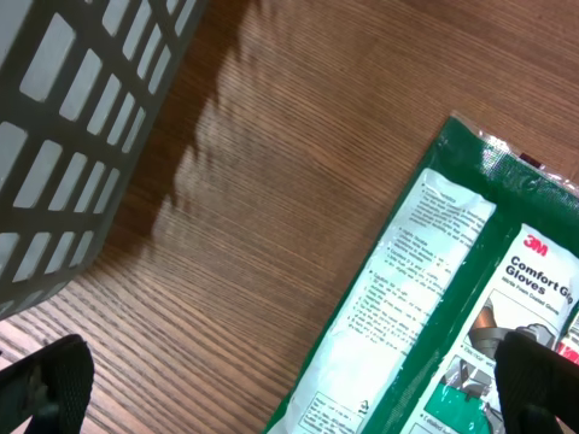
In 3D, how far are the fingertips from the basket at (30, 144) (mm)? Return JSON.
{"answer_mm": 115}
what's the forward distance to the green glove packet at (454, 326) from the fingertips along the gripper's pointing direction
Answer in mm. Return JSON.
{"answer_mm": 117}
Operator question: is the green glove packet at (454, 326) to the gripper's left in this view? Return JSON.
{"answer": false}
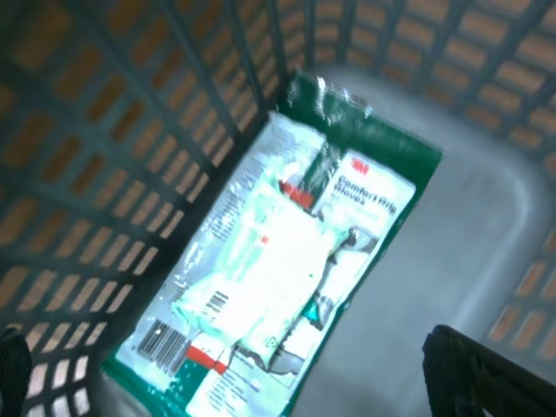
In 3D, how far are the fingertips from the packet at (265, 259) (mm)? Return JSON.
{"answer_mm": 174}
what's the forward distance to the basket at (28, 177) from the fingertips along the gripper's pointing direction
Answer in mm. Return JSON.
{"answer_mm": 89}
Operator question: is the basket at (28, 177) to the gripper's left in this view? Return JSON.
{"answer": true}
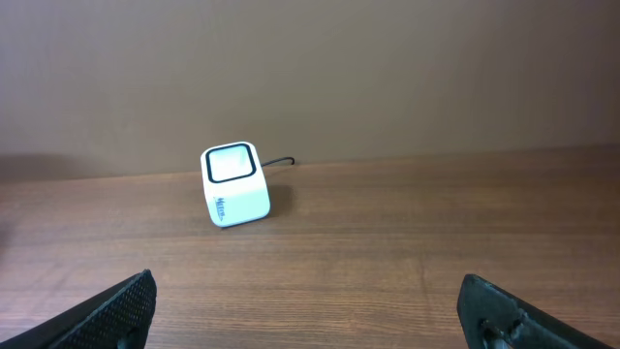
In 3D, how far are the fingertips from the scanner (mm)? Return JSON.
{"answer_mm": 379}
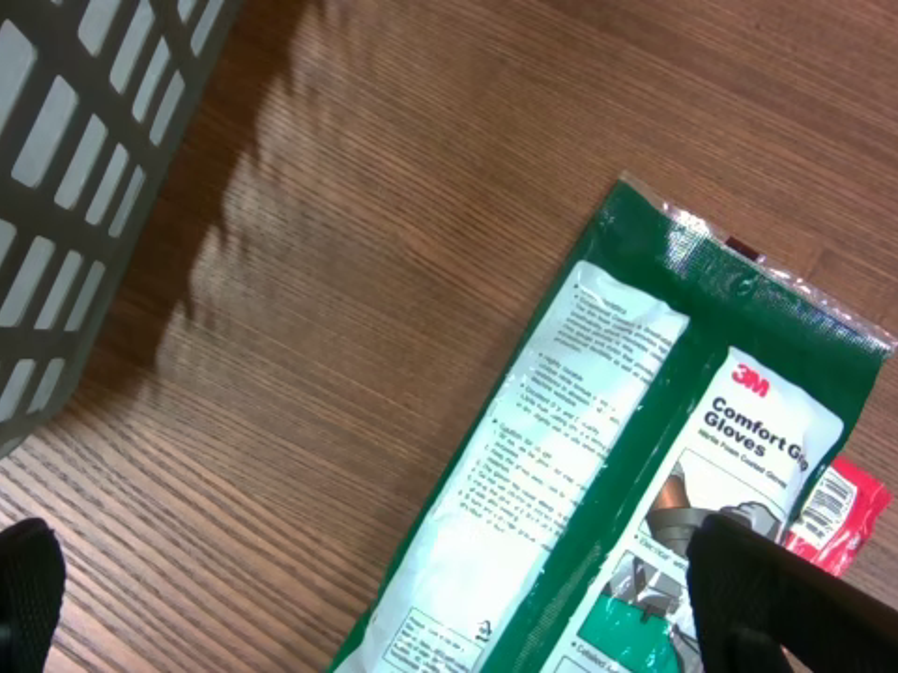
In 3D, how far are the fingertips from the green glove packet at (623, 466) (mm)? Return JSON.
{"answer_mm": 179}
